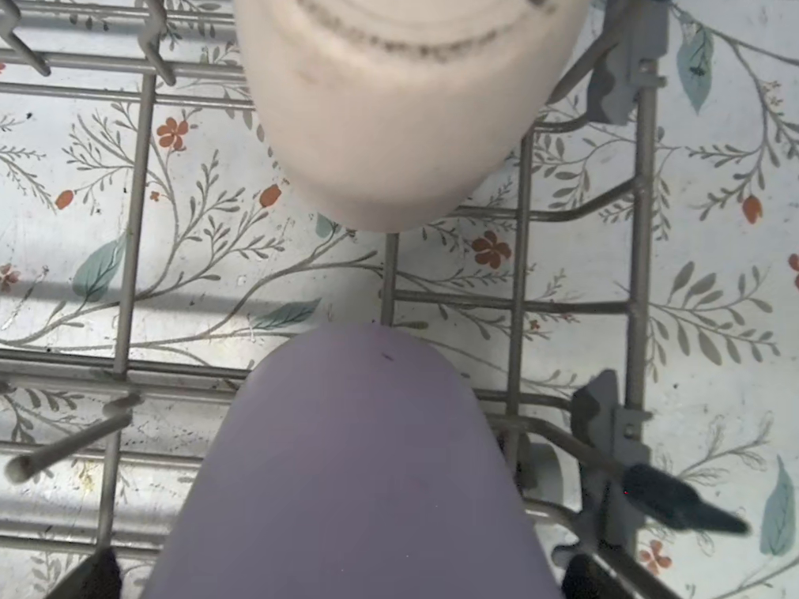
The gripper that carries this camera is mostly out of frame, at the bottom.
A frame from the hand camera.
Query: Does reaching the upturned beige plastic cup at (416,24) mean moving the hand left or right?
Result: right
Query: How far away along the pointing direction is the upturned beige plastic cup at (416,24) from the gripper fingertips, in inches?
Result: 0.6 inches
